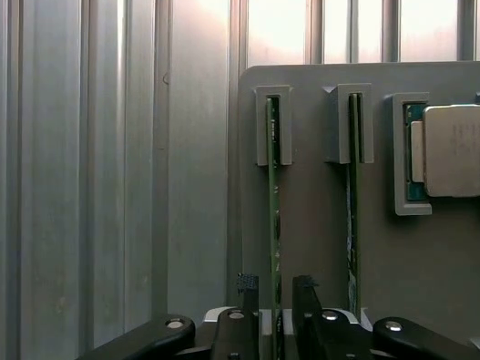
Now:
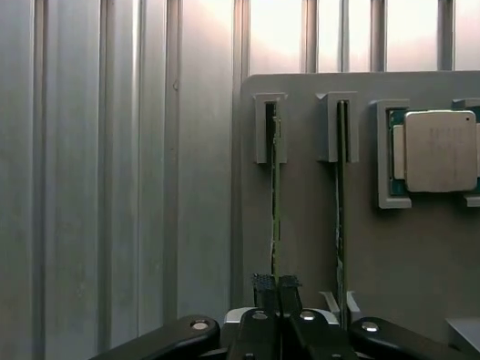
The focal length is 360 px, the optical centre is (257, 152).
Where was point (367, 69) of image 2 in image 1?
[379, 60]
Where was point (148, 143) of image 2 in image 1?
[135, 142]
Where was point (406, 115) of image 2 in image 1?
[426, 110]
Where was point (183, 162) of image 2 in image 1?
[174, 164]
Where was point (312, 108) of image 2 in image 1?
[320, 103]
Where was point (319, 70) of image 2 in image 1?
[325, 61]
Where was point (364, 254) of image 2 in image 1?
[378, 267]
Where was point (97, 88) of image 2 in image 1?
[78, 82]
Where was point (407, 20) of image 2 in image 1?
[424, 5]
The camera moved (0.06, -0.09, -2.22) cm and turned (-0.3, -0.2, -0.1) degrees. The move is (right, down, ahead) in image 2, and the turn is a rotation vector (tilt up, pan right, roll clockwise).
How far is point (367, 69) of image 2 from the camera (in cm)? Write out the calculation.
Match in image 1: (379, 60)
Lens distortion: small
Corrected for the turn = (379, 60) rotated by (0.3, 0.2, 0.1) degrees = (381, 58)
Parallax in x = 381 - 367 = 14 px
Pixels from centre = 381 - 257 = 124 px
Depth = (focal length × move right - pixels from centre × move ahead) / parallax = (360 × 0.06 - 124 × (-2.22)) / 14 = (21.6 - (-275.28)) / 14 = 296.88 / 14 = 21.2 cm
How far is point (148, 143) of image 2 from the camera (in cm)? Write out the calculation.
Match in image 1: (135, 142)
Lens distortion: small
Corrected for the turn = (135, 142) rotated by (0.3, 0.2, 0.1) degrees = (136, 140)
Parallax in x = 136 - 148 = -12 px
Pixels from centre = 136 - 257 = -121 px
Depth = (focal length × move right - pixels from centre × move ahead) / parallax = (360 × 0.06 - (-121) × (-2.22)) / (-12) = (21.6 - 268.62) / (-12) = -247.02 / (-12) = 20.6 cm
